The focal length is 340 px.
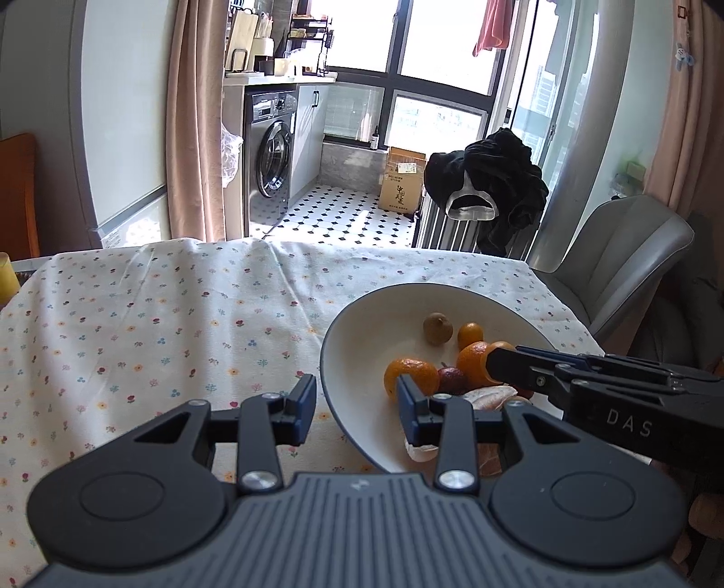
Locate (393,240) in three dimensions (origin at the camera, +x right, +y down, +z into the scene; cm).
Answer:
(21.7, -37.6, 204.5)

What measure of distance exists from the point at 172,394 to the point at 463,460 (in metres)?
0.224

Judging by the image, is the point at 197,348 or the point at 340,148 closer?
the point at 197,348

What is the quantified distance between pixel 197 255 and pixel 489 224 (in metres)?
0.993

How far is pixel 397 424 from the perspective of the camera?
0.221m

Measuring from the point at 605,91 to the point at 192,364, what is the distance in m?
1.321

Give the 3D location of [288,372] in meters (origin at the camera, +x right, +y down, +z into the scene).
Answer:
(-0.054, 0.054, 0.252)

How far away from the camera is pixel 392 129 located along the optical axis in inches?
96.23

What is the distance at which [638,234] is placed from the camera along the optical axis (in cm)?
76.2

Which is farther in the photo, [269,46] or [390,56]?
[390,56]

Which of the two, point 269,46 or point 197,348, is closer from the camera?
point 197,348

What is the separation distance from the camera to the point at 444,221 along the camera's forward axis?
1.167 m

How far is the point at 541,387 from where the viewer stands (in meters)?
0.146

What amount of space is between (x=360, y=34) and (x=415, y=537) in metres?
2.882

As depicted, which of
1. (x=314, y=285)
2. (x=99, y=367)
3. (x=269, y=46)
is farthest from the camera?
(x=269, y=46)

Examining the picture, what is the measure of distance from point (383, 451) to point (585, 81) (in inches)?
52.06

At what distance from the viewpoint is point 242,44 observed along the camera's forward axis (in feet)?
3.715

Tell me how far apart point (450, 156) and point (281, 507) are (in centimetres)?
122.9

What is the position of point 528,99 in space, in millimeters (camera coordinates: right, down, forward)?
(1021, -1211, 1561)

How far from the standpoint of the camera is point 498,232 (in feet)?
3.485

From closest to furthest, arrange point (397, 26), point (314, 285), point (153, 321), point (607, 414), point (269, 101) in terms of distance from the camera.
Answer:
point (607, 414) < point (153, 321) < point (314, 285) < point (269, 101) < point (397, 26)

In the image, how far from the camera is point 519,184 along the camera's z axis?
973 mm

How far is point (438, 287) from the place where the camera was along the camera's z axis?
0.307 metres
